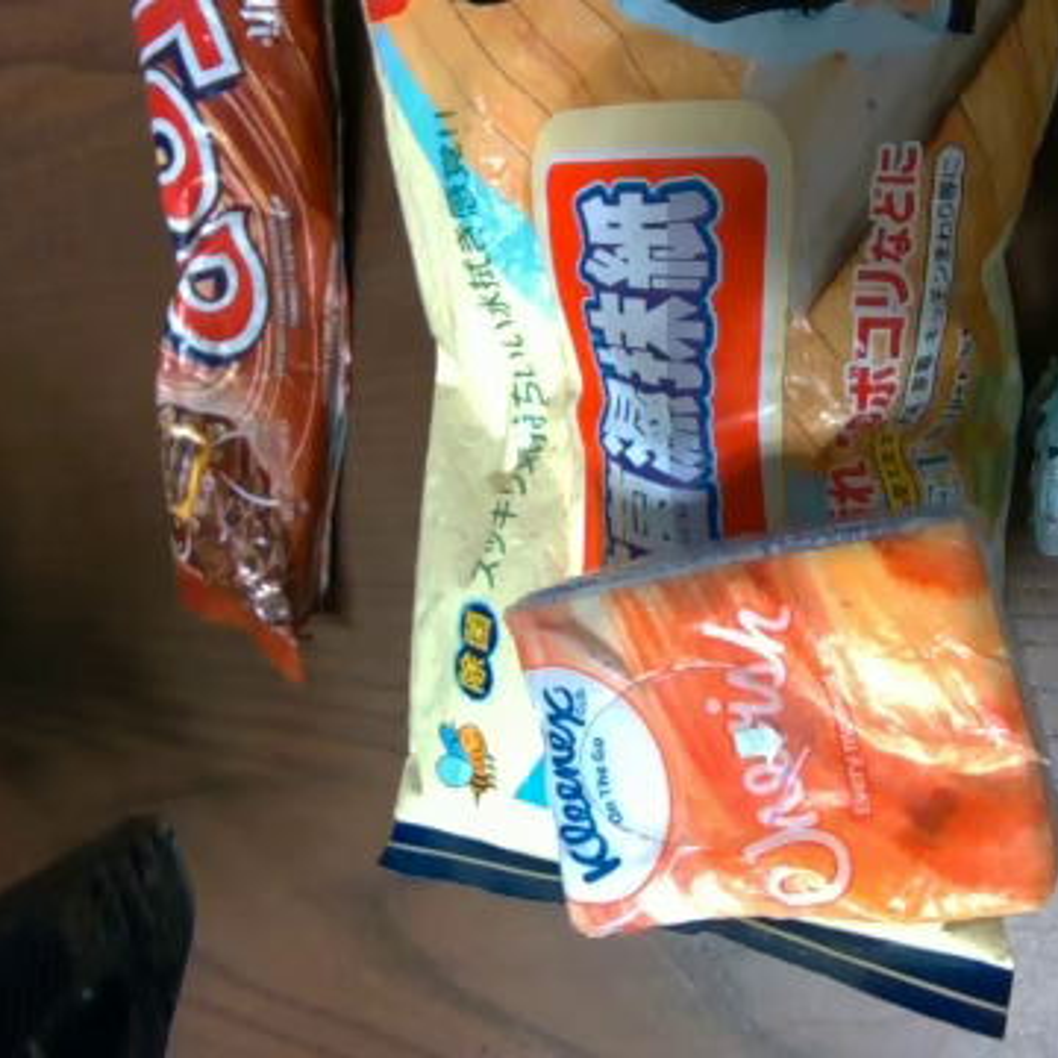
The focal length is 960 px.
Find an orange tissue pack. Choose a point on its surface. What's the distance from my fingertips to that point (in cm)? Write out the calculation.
Where the fingertips would meet: at (635, 874), depth ≈ 9.5 cm
Orange tissue pack: at (780, 721), depth ≈ 13.2 cm
Ahead = object depth − fingertip depth = 13.2 − 9.5 = 3.7 cm
Right of the fingertips ≈ 2.0 cm
Down from the fingertips ≈ -0.8 cm
Straight-line distance = √(ahead² + right² + down²) = √(3.7² + 2.0² + (-0.8)²) = 4.3 cm
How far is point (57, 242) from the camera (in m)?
0.258
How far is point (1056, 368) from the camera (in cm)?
14.8
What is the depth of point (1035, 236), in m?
0.167
